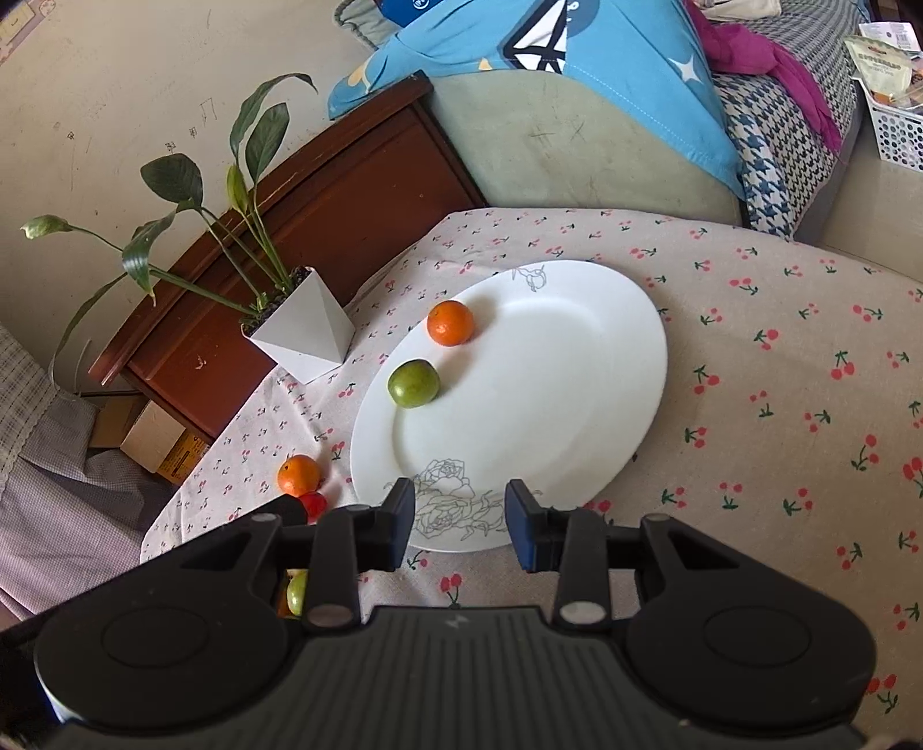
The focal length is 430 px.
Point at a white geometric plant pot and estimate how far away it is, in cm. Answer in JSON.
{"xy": [309, 334], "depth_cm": 37.5}
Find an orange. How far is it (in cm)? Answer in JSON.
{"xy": [450, 321], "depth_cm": 28.4}
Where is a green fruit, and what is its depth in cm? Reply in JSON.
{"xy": [415, 381], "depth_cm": 26.1}
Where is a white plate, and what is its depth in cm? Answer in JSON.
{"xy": [552, 394], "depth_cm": 22.9}
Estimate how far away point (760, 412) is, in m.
0.159
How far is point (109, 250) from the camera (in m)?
0.590
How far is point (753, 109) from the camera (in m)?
0.278
